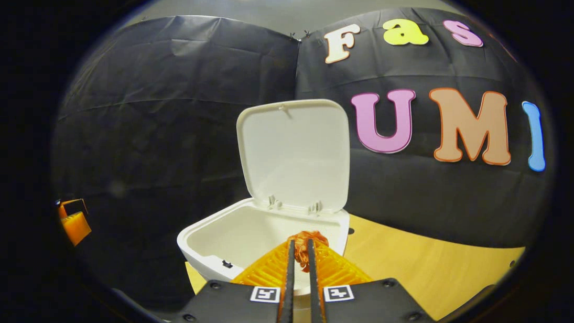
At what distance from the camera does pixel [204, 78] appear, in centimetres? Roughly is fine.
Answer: 89 centimetres
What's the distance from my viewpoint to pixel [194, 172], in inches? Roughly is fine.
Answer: 36 inches
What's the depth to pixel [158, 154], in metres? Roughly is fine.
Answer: 0.79 metres
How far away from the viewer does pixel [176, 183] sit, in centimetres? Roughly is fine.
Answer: 86 centimetres
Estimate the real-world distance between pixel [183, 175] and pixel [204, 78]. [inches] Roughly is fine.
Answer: 27 inches
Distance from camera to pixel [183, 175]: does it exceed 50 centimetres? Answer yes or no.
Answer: yes
